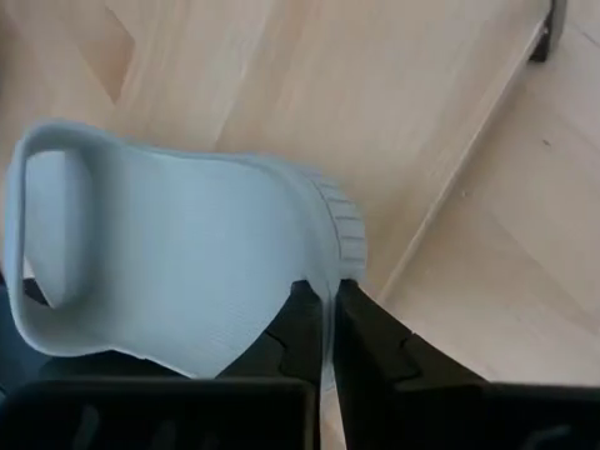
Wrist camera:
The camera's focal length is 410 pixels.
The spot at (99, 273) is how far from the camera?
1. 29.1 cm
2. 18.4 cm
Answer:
2
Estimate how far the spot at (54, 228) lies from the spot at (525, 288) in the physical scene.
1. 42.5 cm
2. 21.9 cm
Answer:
2
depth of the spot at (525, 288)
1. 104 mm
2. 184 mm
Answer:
2
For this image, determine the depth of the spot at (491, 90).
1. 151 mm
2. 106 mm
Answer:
1
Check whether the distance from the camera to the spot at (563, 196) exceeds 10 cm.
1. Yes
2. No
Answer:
1
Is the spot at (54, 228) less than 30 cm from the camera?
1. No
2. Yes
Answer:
2
